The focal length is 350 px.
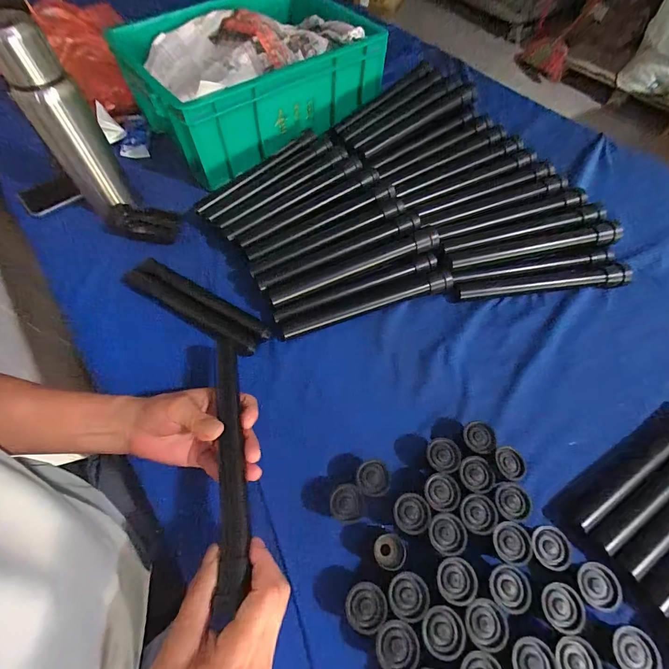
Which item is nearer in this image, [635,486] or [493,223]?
[635,486]

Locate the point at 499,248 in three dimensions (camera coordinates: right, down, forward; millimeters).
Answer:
(235, -123, 492)

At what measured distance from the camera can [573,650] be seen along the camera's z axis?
0.29 m

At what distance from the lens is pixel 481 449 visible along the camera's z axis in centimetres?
36.7

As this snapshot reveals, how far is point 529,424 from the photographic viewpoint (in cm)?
41.1

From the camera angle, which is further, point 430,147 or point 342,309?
point 430,147

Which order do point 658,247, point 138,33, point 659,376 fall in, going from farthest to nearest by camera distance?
point 138,33 > point 658,247 > point 659,376

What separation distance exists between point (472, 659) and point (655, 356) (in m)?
0.42

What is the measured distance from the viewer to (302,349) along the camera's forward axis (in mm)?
450

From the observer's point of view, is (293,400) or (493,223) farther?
(493,223)

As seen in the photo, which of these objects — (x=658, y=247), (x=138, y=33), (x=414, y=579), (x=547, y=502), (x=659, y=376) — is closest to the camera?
(x=414, y=579)

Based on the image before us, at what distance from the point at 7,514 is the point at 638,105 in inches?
107.49

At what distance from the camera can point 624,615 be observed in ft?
0.97

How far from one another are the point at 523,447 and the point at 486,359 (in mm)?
114

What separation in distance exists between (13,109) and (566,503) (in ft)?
5.46

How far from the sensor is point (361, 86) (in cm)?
61.7

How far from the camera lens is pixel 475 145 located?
581 mm

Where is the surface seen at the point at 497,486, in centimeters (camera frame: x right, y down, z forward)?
(16.4, 15.3, 34.8)

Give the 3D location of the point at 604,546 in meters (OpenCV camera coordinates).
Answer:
(0.258, 0.203, 0.330)

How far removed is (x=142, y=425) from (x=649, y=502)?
51.5 cm

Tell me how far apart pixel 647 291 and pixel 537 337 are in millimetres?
190

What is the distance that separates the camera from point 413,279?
1.589 feet

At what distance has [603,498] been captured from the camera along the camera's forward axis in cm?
35.2
